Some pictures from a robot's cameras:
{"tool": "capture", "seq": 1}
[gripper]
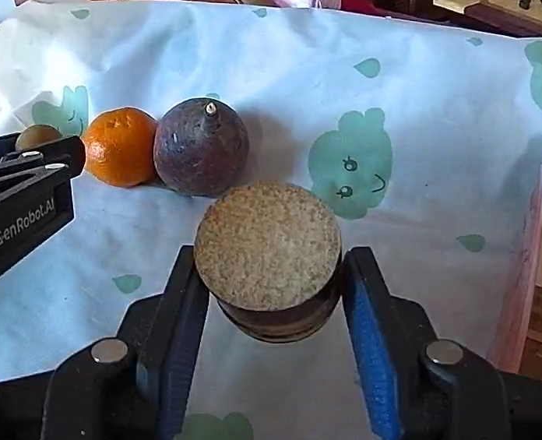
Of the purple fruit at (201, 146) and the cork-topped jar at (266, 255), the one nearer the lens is the cork-topped jar.
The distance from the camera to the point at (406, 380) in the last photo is 7.4 cm.
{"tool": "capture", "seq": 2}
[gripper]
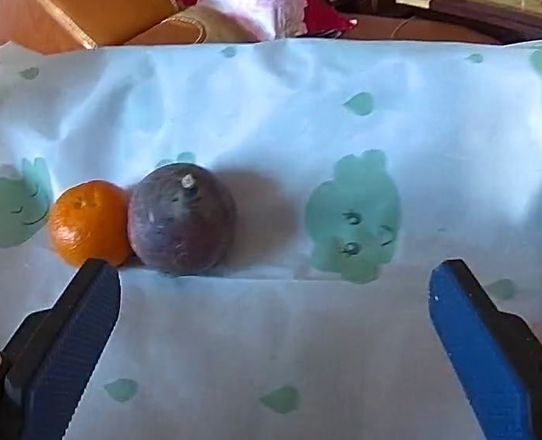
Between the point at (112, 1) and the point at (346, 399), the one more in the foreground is the point at (346, 399).
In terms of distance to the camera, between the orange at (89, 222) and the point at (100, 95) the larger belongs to the point at (100, 95).
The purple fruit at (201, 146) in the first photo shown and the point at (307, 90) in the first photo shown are 7.3 cm apart.
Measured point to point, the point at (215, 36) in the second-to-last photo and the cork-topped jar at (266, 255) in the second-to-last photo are 21.4 cm apart.
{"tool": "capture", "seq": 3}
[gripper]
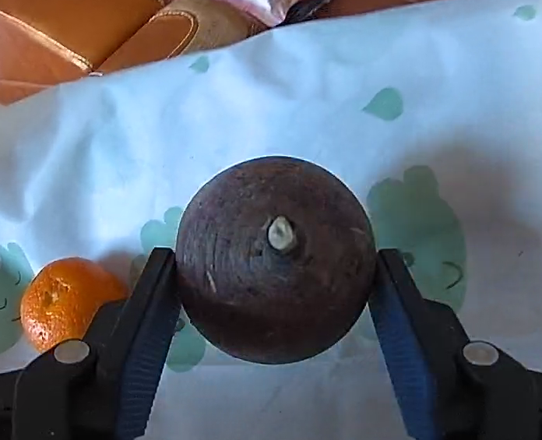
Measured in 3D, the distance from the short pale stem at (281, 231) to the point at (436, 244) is 8.3 cm.
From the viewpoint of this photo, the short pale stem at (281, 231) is 9.7 cm away.
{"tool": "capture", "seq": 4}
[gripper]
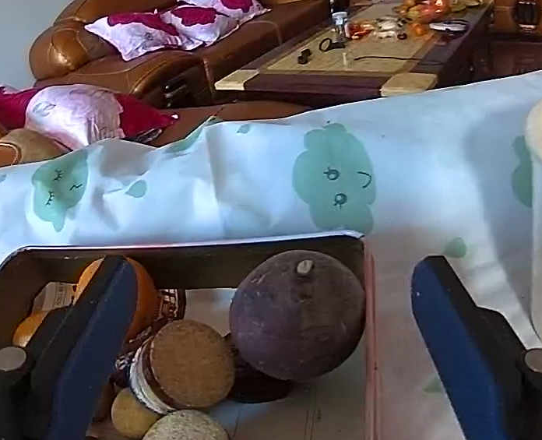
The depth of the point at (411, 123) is 26.5 cm.
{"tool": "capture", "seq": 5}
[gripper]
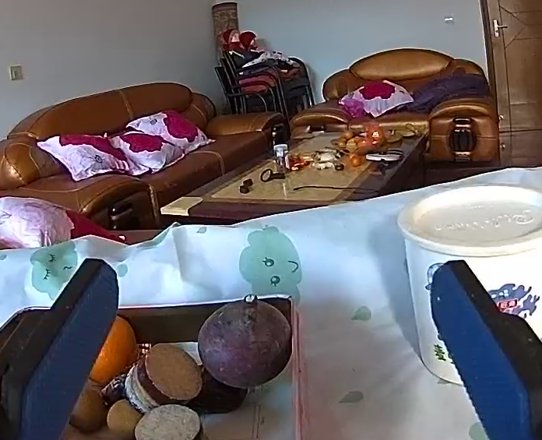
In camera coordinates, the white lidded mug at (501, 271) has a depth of 21.3 cm.
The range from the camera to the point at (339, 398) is 26.7 cm.
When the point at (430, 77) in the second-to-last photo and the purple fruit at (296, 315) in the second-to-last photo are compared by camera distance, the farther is the point at (430, 77) in the second-to-last photo.
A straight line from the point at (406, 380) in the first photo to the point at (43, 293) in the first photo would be 18.3 cm long.
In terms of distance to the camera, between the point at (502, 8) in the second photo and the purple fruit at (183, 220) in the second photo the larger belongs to the point at (502, 8) in the second photo.
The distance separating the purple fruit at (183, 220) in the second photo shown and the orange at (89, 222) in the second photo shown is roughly 5.2 cm.
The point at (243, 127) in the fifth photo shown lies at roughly 367.6 cm from the camera.
